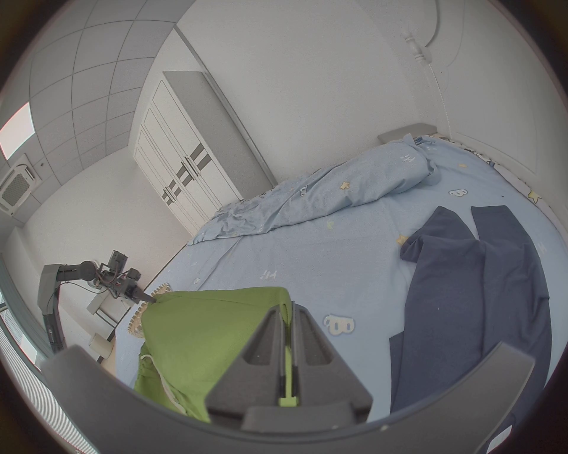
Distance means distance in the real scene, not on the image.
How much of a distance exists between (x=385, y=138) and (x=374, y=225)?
3.129ft

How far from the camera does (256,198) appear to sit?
1.088 metres

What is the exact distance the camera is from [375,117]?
964 mm

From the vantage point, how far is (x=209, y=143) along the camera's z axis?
1.159 metres

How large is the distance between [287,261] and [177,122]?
1.603m

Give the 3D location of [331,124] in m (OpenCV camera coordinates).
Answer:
(0.424, -0.890, 1.147)

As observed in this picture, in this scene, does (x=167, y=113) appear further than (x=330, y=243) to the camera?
Yes

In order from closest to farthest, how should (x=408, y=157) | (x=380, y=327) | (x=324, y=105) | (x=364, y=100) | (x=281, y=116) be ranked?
1. (x=380, y=327)
2. (x=408, y=157)
3. (x=364, y=100)
4. (x=324, y=105)
5. (x=281, y=116)

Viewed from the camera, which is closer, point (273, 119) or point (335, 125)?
point (335, 125)

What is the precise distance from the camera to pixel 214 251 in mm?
760

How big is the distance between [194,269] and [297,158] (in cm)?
133.5

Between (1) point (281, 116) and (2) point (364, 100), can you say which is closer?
(2) point (364, 100)

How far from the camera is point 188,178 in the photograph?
1481 millimetres

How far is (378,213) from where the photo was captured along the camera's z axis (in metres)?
0.365

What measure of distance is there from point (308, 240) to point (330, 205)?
0.143 meters

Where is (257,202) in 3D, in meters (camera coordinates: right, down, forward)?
(-0.160, -0.150, 0.930)

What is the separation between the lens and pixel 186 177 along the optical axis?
1.495 m

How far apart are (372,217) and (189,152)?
1610 millimetres

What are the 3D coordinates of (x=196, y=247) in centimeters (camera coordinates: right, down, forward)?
(-63.7, 15.1, 102.8)

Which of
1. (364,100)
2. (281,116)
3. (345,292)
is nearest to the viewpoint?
(345,292)

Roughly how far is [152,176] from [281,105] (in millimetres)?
2008

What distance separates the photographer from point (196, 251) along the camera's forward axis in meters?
0.956

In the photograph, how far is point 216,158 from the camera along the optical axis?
1.208m
